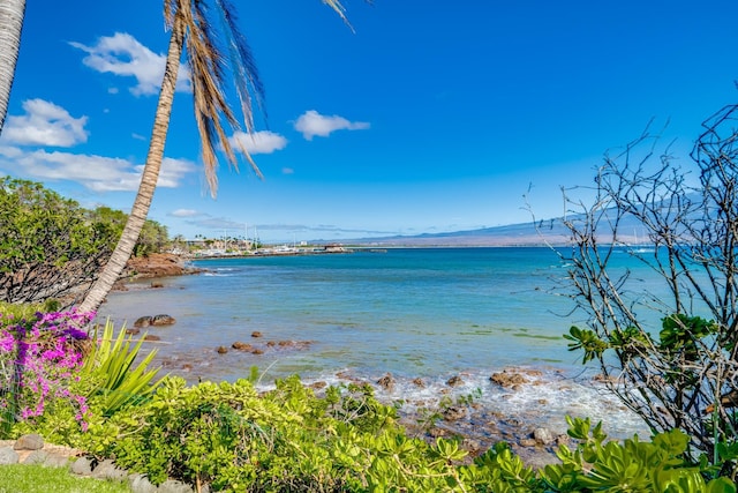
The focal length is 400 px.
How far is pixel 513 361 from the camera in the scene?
1310 cm

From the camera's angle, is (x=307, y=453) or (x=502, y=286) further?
(x=502, y=286)

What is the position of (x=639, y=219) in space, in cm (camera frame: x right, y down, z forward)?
(166, -16, 247)

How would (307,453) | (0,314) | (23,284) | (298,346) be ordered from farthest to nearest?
1. (298,346)
2. (23,284)
3. (0,314)
4. (307,453)

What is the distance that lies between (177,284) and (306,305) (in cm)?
2105

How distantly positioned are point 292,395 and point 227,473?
76 centimetres

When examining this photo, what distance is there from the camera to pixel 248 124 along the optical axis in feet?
22.2

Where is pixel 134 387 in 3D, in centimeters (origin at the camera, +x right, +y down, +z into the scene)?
(-299, 179, 512)

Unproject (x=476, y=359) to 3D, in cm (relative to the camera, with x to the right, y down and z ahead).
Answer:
(358, 376, 1338)

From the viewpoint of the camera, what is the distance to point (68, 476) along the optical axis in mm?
3619

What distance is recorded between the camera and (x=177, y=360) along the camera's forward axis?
12656 millimetres

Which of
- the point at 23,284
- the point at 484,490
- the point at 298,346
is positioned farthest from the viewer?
the point at 298,346

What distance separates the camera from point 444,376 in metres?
11.5

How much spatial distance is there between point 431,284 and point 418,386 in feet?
97.5

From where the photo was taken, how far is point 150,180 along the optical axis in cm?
569

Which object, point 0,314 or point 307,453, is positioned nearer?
point 307,453

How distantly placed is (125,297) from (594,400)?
30.3 m

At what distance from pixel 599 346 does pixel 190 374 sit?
1137 centimetres

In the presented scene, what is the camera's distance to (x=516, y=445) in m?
7.54

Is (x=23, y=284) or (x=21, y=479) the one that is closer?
(x=21, y=479)

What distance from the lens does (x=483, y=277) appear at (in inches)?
1874

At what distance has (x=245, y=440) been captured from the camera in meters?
3.18

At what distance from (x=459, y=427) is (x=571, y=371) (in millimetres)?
5875
